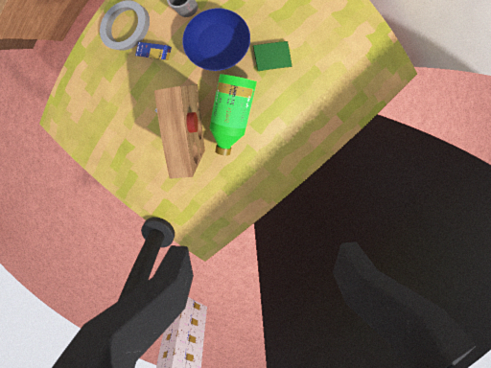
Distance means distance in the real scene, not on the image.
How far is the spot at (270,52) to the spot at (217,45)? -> Roughly 101 millimetres
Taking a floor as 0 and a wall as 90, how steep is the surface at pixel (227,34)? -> Roughly 0 degrees
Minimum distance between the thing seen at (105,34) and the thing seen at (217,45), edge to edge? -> Roughly 93 millimetres
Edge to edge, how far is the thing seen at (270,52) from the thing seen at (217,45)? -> Roughly 16 millimetres
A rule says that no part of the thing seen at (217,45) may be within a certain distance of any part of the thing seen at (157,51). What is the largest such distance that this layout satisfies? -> Roughly 37 millimetres
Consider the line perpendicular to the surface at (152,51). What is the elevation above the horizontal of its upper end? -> Roughly 90 degrees
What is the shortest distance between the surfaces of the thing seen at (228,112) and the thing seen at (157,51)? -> Roughly 112 millimetres
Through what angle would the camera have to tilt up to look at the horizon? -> Roughly 64 degrees
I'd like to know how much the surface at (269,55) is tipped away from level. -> Roughly 0 degrees
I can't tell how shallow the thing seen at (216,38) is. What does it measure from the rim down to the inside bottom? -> Roughly 42 millimetres
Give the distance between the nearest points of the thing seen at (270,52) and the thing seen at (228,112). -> Roughly 21 millimetres
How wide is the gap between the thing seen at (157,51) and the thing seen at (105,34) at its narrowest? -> Roughly 7 millimetres
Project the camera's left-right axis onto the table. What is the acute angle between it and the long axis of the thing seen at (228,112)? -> Roughly 77 degrees
